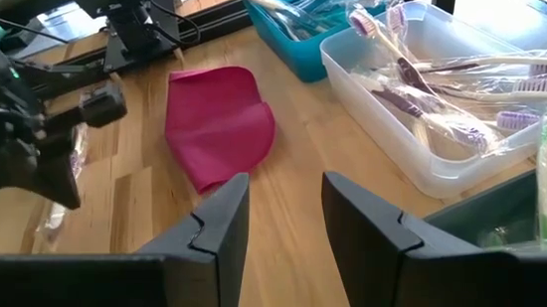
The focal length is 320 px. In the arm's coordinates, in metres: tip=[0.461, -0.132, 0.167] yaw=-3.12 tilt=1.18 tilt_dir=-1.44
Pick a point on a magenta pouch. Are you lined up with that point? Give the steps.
Magenta pouch: pixel (219, 129)
Going straight down, the gripper lands: below the image
Error right in the image ≈ -0.092 m
Error up in the image ≈ 0.183 m
Image right, in the arm's axes = (cos(yaw), sin(yaw)) = (cos(-3.12), sin(-3.12)) = (-1.000, -0.022)
Image up, in the arm's axes = (-sin(yaw), cos(yaw)) = (0.022, -1.000)
Move = error right * image right + error up * image up = -0.092 * (-1.000, -0.022) + 0.183 * (0.022, -1.000) = (0.096, -0.181) m
New position = tip + move = (0.461, -0.132) + (0.096, -0.181) = (0.557, -0.313) m
Length of the move = sqrt(0.096^2 + (-0.181)^2) = 0.205 m
Lined up (within 0.02 m)? 0.205 >= 0.02, so no
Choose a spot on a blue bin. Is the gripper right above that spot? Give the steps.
Blue bin: pixel (318, 4)
Going straight down, the gripper lands: below the image
Error right in the image ≈ 0.040 m
Error up in the image ≈ 0.343 m
Image right, in the arm's axes = (cos(yaw), sin(yaw)) = (cos(-3.12), sin(-3.12)) = (-1.000, -0.022)
Image up, in the arm's axes = (-sin(yaw), cos(yaw)) = (0.022, -1.000)
Move = error right * image right + error up * image up = 0.040 * (-1.000, -0.022) + 0.343 * (0.022, -1.000) = (-0.032, -0.344) m
New position = tip + move = (0.461, -0.132) + (-0.032, -0.344) = (0.429, -0.476) m
Length of the move = sqrt((-0.032)^2 + (-0.344)^2) = 0.345 m
Lined up (within 0.02 m)? 0.345 >= 0.02, so no
